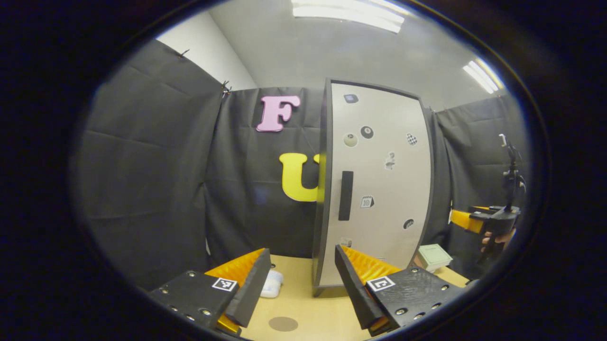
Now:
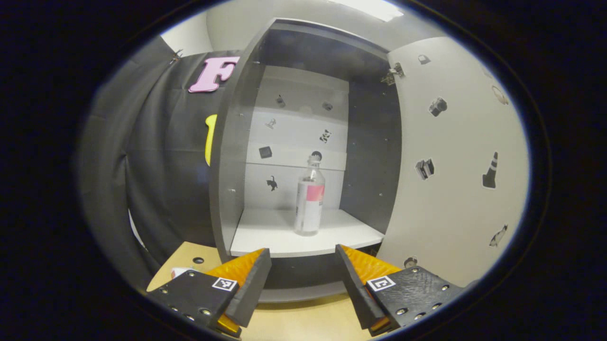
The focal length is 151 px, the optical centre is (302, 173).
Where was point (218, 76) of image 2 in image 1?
[279, 116]
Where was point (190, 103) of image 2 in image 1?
[261, 141]
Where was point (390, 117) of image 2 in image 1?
hidden
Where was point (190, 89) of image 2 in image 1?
[258, 128]
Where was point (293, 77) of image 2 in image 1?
hidden
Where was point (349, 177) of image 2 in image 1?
hidden
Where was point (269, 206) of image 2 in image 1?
hidden
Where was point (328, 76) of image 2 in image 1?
hidden
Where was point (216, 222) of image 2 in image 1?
[324, 230]
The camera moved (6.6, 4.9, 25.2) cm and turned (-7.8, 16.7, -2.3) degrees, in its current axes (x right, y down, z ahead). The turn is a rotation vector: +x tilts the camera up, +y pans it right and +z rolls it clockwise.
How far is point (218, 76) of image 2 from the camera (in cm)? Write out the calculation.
Match in image 1: (279, 116)
Lens distortion: too large to triangulate
Estimated depth: about 59.5 cm
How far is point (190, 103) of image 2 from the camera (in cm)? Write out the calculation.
Match in image 1: (261, 141)
Lens distortion: too large to triangulate
Estimated depth: about 55.0 cm
